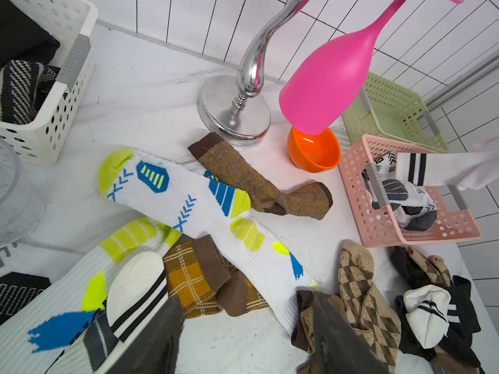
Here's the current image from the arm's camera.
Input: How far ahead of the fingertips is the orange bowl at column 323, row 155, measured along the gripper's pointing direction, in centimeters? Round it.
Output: 35 centimeters
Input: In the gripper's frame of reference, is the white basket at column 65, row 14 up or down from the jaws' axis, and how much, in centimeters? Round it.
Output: up 15 centimeters
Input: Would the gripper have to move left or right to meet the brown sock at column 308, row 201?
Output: right
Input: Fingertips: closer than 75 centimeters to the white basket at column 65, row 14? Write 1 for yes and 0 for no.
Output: 1
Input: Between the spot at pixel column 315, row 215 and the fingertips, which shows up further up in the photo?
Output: the spot at pixel column 315, row 215
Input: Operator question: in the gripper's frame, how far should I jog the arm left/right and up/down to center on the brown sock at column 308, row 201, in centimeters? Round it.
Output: right 12 centimeters and down 11 centimeters
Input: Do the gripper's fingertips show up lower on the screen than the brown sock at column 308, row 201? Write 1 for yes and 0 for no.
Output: 1
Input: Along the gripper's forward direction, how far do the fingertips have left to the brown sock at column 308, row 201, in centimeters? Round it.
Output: 26 centimeters
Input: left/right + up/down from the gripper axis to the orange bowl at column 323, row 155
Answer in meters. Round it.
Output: right 0.17 meters and down 0.06 meters
